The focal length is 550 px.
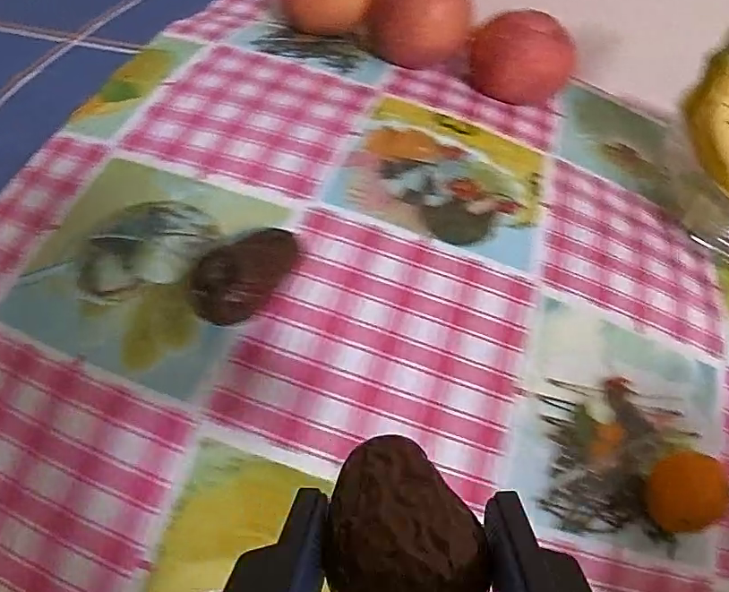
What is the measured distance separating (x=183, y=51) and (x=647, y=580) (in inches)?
16.71

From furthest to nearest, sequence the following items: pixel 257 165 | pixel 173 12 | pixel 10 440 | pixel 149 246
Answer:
pixel 173 12 → pixel 257 165 → pixel 149 246 → pixel 10 440

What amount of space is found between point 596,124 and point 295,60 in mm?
236

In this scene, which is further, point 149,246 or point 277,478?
point 149,246

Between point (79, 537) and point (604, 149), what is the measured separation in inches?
16.11

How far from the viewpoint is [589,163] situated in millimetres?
361

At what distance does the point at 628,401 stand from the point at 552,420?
0.156 ft

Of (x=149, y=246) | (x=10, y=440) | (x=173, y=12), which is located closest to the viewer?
(x=10, y=440)

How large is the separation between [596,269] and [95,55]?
0.377 metres

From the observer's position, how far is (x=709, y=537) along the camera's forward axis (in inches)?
8.36

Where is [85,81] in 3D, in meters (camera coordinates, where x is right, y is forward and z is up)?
(-0.195, 0.329, 0.153)

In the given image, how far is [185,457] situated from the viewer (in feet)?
0.661

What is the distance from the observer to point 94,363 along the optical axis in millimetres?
217

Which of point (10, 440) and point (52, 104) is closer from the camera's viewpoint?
point (10, 440)

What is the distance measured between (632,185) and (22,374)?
39.1cm

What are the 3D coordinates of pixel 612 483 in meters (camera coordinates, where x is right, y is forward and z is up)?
(0.114, 0.223, -0.084)

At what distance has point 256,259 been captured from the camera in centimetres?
22.6

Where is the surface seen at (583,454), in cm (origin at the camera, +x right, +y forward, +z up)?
(10.0, 22.9, -7.1)

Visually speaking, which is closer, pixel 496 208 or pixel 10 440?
pixel 10 440

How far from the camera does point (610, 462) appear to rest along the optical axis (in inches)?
9.02

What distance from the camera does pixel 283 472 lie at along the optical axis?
0.204 metres

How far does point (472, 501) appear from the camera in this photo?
0.210 metres

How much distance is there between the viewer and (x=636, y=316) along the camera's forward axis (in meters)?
0.276
